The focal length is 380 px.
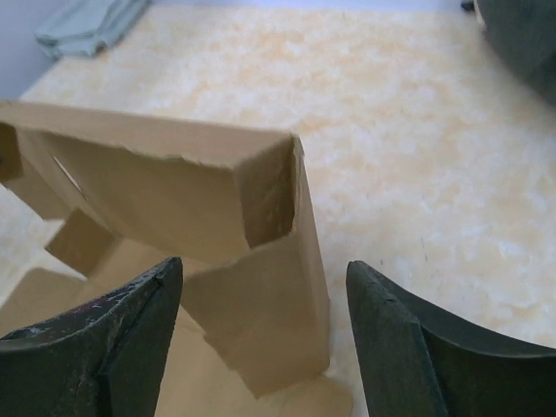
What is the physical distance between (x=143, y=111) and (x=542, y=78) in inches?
19.20

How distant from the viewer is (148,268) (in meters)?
0.40

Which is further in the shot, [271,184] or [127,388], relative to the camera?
[271,184]

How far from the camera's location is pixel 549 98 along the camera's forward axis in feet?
1.20

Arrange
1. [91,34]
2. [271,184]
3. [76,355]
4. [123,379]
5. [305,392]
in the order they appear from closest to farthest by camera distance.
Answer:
[76,355] < [123,379] < [271,184] < [305,392] < [91,34]

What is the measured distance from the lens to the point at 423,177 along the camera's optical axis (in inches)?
15.16

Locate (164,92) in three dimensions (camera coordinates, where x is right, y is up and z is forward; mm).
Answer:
(-174, 177, 582)

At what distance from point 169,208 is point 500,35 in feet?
1.16

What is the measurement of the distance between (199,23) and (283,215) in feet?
1.95

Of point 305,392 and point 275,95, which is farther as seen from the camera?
point 275,95

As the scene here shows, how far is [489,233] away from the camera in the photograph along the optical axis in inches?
13.23

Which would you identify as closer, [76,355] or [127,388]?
[76,355]

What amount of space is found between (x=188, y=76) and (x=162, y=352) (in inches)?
21.35

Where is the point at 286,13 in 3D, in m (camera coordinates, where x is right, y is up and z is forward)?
(0.014, 0.319, 0.632)

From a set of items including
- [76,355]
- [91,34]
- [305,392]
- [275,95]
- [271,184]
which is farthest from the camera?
[91,34]

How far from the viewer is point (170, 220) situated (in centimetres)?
34.5

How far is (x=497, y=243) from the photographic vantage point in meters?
0.33

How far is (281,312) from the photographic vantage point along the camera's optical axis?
0.689 ft

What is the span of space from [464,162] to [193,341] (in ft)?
1.03

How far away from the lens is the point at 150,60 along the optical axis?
64.7 centimetres

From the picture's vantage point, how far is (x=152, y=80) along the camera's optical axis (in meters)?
0.61

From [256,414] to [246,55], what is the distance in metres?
0.49

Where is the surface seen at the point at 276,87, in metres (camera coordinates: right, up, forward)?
(-0.003, 0.165, 0.525)
